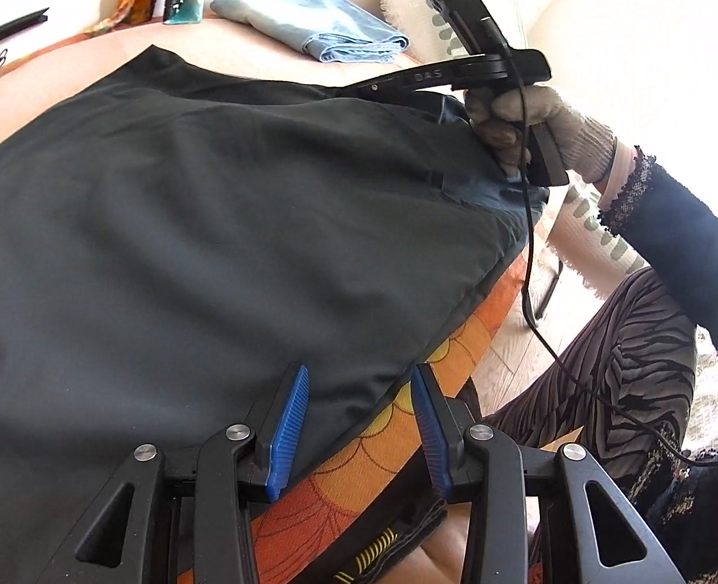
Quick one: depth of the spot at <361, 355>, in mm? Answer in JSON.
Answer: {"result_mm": 131}
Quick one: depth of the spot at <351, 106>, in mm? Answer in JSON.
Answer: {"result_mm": 194}
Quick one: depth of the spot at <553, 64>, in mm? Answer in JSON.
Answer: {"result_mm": 999}
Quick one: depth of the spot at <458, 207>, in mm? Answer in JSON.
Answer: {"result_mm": 202}
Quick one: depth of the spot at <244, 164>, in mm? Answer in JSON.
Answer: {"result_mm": 150}
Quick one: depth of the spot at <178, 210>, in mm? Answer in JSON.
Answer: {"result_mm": 124}
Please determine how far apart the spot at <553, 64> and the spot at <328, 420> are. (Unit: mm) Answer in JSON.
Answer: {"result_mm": 1687}
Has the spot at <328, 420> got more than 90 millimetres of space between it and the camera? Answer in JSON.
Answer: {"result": true}
